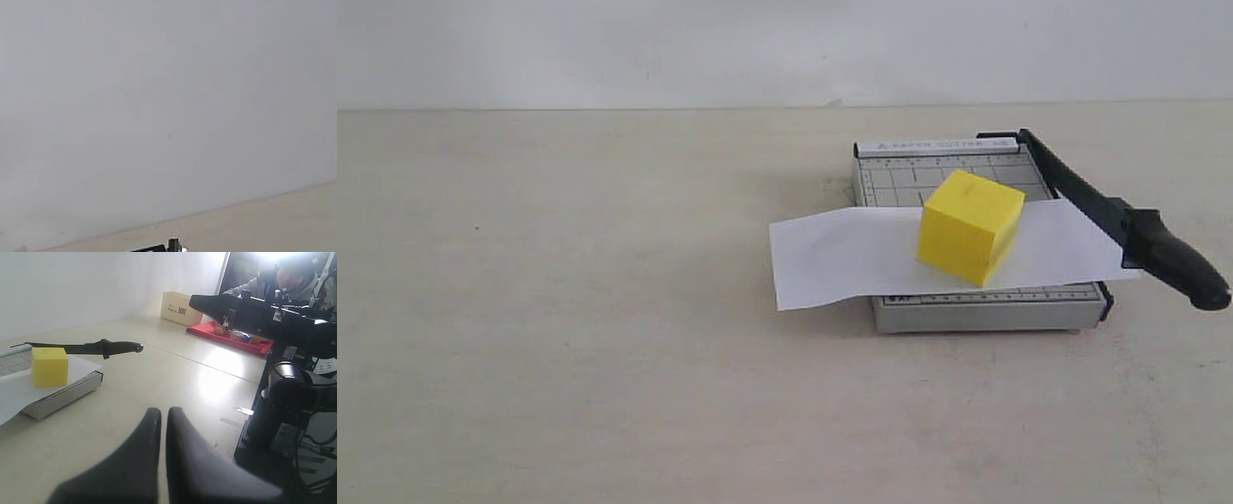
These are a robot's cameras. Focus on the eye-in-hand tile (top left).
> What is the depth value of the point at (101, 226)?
70 centimetres.
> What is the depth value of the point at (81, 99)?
65 centimetres.
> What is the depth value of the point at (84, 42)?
62 centimetres.
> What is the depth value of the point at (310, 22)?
62 centimetres.
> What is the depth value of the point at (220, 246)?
62 centimetres.
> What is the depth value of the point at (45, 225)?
70 centimetres.
